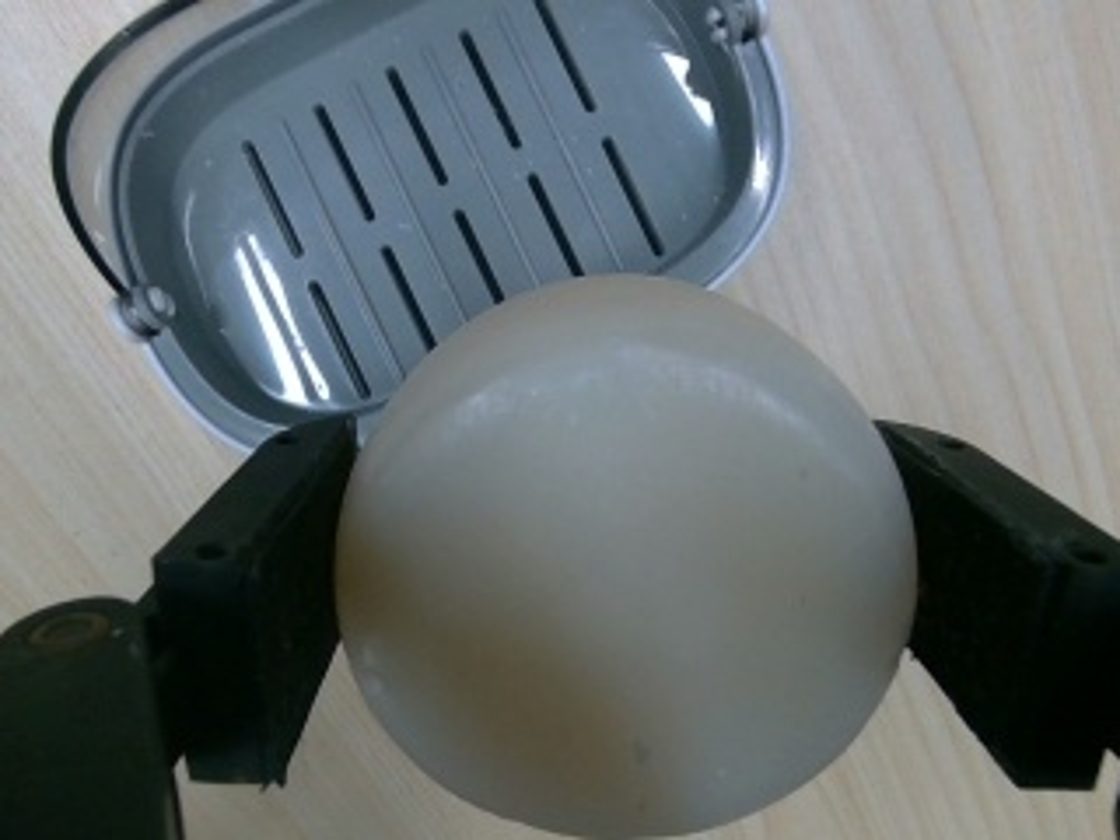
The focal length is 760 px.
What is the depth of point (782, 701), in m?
0.076
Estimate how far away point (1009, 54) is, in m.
0.188
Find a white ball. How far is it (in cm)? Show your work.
Location: (624, 572)
Edges: (421, 365), (820, 764)
Apparent size = √((820 − 421)² + (764 − 365)²) = 564 px
True size ≈ 5.7 cm
Distance = focal length × true size ÷ apparent size = 760 × 5.7 ÷ 564 = 7.7 cm
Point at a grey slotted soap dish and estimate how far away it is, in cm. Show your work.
Location: (348, 166)
Edges: (71, 222), (764, 222)
Apparent size = 764 − 71 = 693 px
True size ≈ 16.2 cm
Distance = focal length × true size ÷ apparent size = 760 × 16.2 ÷ 693 = 17.8 cm
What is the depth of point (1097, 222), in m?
0.204
